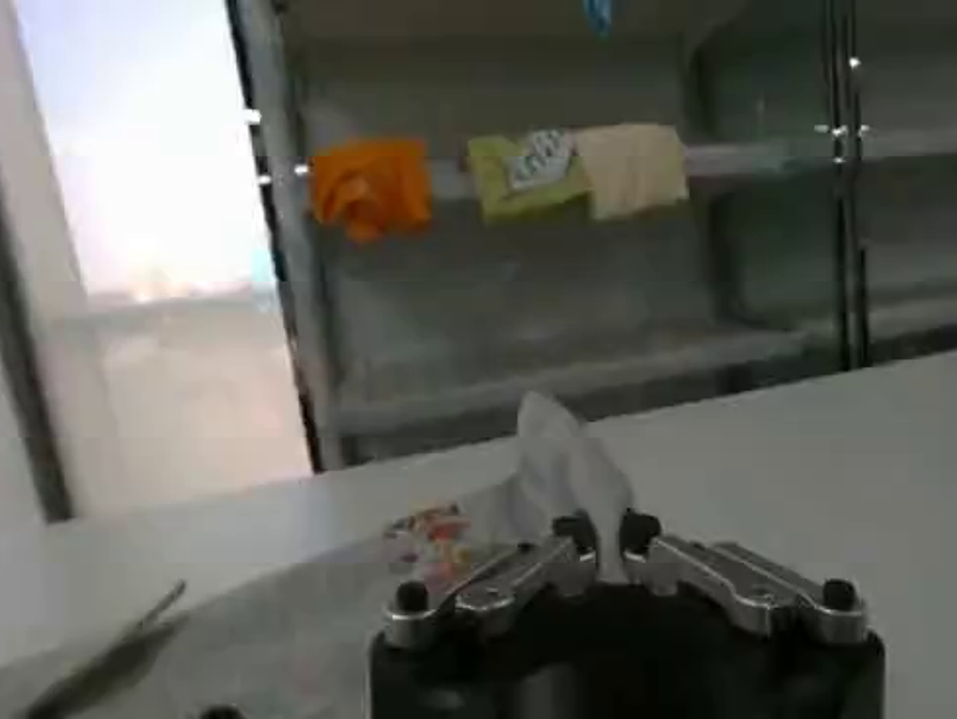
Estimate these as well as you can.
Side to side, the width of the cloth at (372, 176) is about 18.3 cm.
